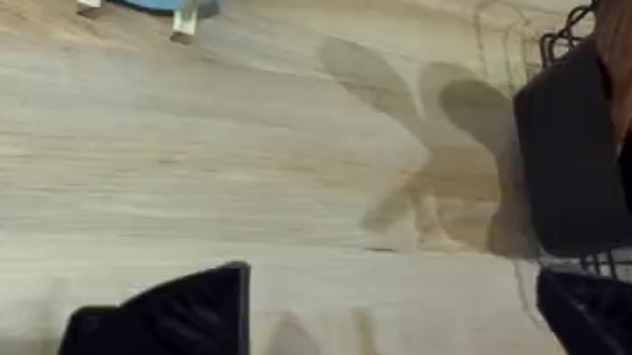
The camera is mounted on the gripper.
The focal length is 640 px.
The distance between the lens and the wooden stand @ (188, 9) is 46.3 cm.
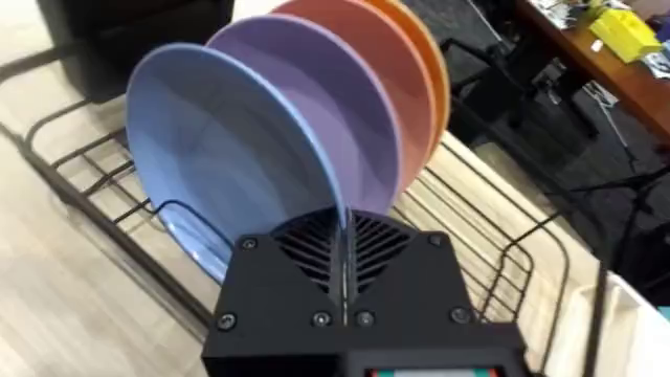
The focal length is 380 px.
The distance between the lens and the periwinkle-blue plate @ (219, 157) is 23.0 cm.
